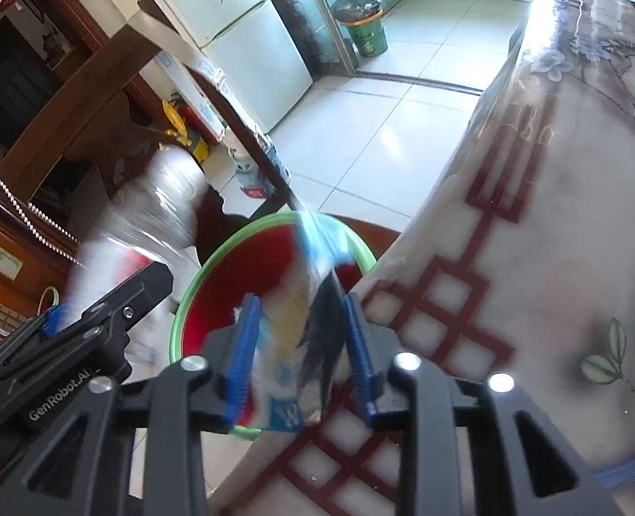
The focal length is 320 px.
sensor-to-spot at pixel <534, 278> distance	0.157 metres
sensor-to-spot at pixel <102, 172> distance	0.409 metres
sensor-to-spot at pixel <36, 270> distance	1.348 metres
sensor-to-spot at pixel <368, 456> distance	0.149 metres
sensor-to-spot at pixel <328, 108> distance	1.505 metres
